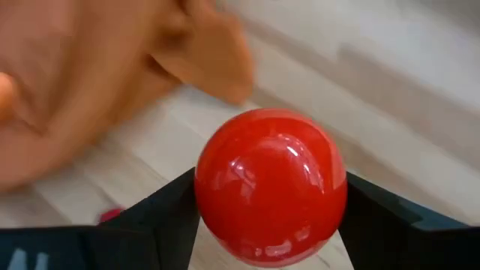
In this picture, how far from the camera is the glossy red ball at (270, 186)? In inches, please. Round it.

Somewhere near 3 inches.

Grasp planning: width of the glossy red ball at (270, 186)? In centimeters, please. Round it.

5 centimeters

